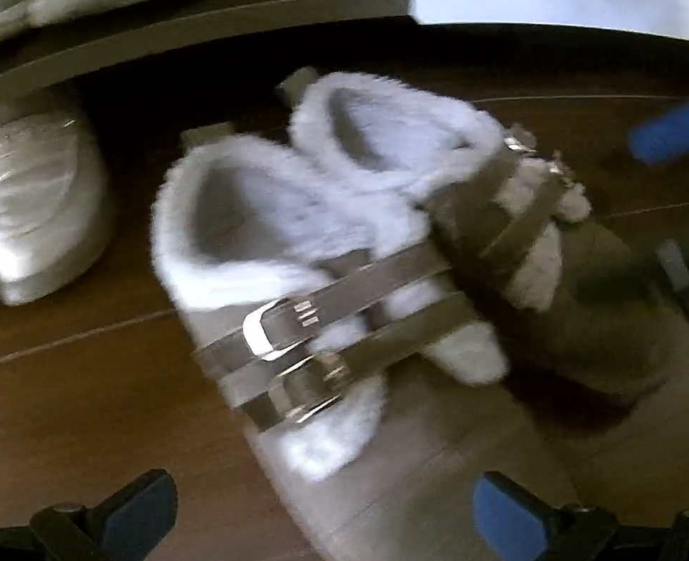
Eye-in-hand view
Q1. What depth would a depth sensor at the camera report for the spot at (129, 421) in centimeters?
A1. Approximately 23.3 cm

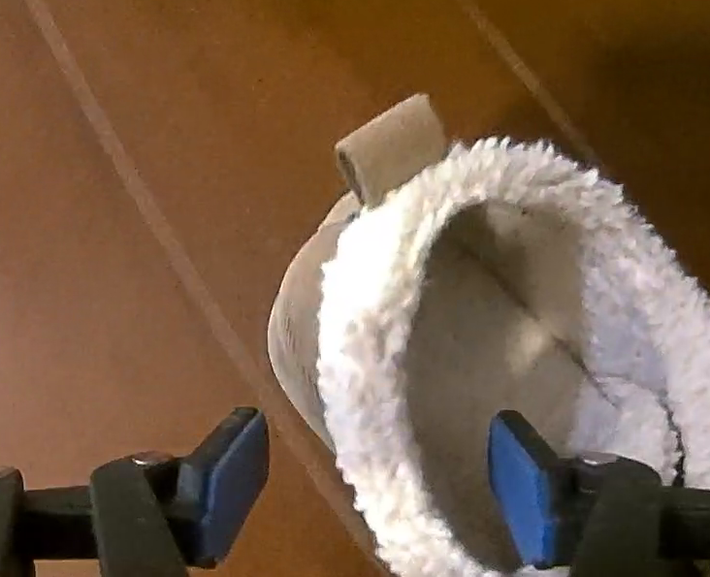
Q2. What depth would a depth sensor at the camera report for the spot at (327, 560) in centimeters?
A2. Approximately 22.1 cm

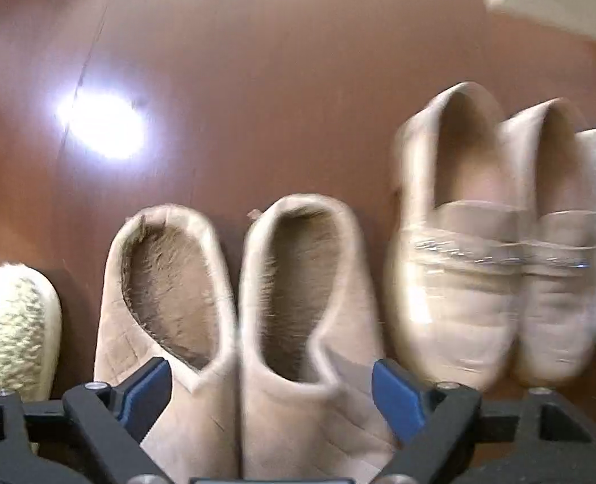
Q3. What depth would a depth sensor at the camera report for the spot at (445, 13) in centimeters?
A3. Approximately 39.0 cm

